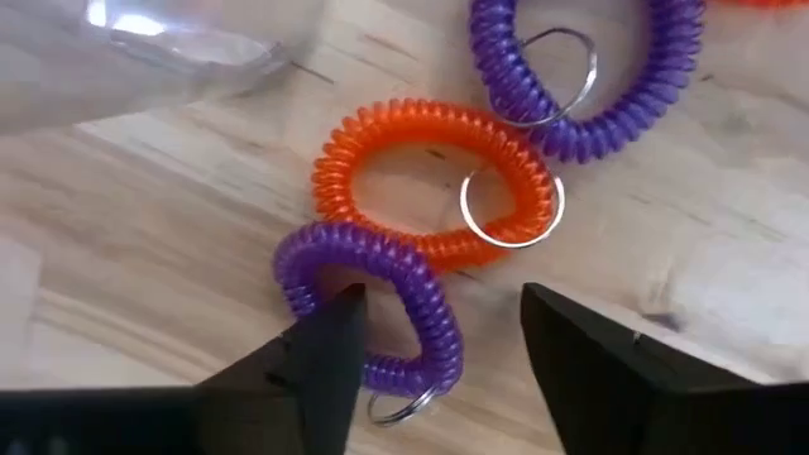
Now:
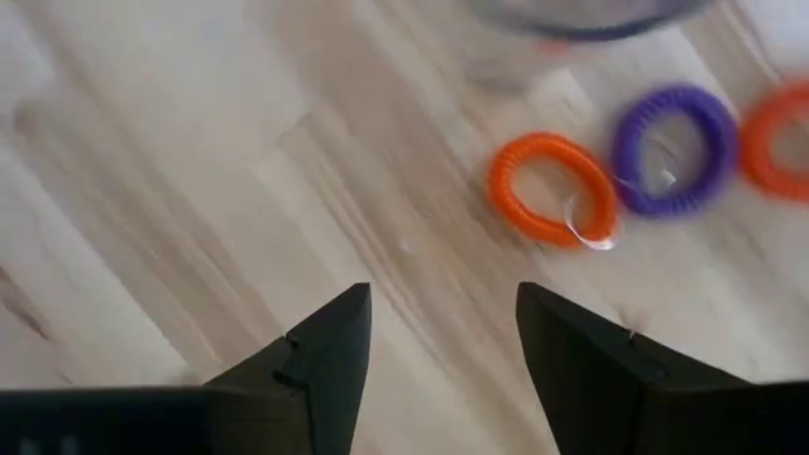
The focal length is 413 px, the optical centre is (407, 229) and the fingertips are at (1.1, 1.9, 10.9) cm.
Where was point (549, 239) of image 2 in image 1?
[459, 265]
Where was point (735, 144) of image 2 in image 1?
out of view
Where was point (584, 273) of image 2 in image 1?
[548, 274]
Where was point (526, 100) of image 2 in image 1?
[312, 71]
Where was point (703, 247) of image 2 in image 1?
[705, 148]
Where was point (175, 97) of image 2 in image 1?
out of view
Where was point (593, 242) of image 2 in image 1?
[527, 239]
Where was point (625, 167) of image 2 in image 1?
[518, 101]
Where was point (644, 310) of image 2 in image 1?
[658, 285]
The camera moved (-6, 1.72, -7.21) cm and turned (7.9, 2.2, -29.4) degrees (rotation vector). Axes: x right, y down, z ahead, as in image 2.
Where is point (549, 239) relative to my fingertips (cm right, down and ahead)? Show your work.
In image 1: (459, 265)
Lens distortion: small
With the camera's turn undone = (459, 265) rotated by (-7.9, -2.2, 29.4) degrees = (405, 338)
Disparity in x = 405 − 549 = -144 px
Pixels from centre = 405 − 407 = -2 px
Depth = (focal length × move right − pixels from centre × move ahead) / disparity = (413 × (-6) − (-2) × (-7.21)) / (-144) = (-2478 − 14.42) / (-144) = -2492.42 / (-144) = 17.3 cm
Right of the camera = (x − centre x) × depth / focal length = (549 − 407) × 17.3 / 413 = 5.9 cm
Down from the camera = (y − centre y) × depth / focal length = (239 − 229) × 17.3 / 413 = 0.4 cm
Offset = (right, down, depth) − fingertips = (5.9, 0.4, 17.3) − (1.1, 1.9, 10.9) = (4.8, -1.5, 6.4) cm
Between the fingers? no
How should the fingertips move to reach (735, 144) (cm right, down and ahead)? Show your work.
In image 1: out of view, so can't triangulate
Estimated depth ≈ 16.5 cm
Right of the camera ≈ 13.3 cm
Down from the camera ≈ -3.4 cm
Offset = (right, down, depth) − fingertips = (13.3, -3.4, 16.5) − (1.1, 1.9, 10.9) = (12.2, -5.3, 5.6) cm
Between the fingers? no
